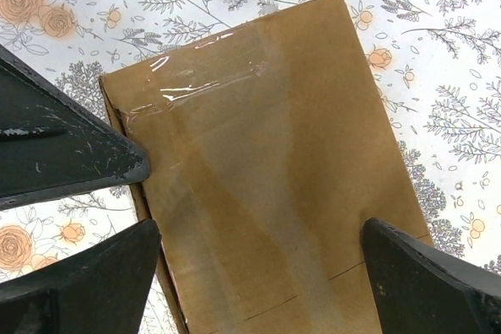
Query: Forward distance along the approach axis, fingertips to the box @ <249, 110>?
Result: 1.5 in.
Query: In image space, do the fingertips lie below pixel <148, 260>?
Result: No.
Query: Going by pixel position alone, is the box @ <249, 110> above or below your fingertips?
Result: Above.
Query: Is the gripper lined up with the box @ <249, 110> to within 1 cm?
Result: No.
